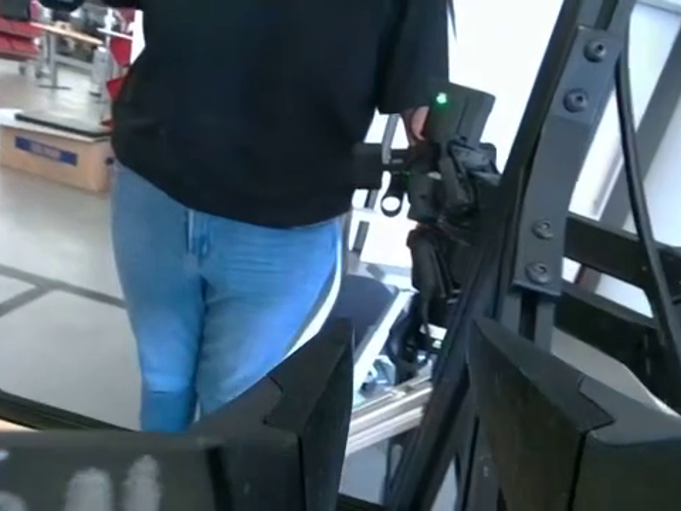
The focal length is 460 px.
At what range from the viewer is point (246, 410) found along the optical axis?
6.4 cm

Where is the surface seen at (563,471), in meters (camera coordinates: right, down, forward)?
(0.032, 0.031, 0.062)

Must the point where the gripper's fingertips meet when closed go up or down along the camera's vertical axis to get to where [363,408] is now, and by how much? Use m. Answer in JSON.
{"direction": "down", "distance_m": 0.073}

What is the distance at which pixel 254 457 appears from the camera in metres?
0.04

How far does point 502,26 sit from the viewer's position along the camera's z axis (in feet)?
4.93

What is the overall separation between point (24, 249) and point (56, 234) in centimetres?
25.6

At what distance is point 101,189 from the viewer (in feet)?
10.62

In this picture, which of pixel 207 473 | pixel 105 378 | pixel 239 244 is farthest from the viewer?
pixel 105 378

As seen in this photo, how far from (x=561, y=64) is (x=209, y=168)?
0.51 meters

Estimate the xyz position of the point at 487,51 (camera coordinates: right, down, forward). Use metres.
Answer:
(0.500, -0.692, 1.529)

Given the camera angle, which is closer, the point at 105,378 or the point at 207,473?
the point at 207,473

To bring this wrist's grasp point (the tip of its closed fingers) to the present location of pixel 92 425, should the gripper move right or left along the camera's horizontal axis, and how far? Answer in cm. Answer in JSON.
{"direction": "left", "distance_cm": 18.7}

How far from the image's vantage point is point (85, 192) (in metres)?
3.28

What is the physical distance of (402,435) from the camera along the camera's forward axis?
27.5 centimetres

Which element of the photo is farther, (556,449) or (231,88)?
(231,88)

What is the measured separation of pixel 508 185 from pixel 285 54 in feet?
1.45

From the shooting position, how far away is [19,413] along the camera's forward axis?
320mm

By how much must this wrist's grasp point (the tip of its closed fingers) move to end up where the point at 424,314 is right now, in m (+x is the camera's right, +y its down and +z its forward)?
(0.071, 0.042, 0.372)

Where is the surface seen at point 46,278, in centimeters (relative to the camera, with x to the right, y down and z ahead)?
(-130.6, 10.5, 213.1)

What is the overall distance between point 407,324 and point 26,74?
496.5cm

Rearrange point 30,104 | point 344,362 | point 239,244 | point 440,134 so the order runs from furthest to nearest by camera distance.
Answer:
point 30,104 → point 239,244 → point 440,134 → point 344,362

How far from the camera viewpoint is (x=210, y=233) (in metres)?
0.68

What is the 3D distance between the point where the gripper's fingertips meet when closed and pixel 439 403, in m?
0.14

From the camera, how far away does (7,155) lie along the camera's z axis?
320.9 cm

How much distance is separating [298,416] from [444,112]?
1.439 ft

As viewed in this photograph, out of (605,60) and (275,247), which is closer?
(605,60)

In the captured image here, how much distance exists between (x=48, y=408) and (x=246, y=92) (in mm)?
412
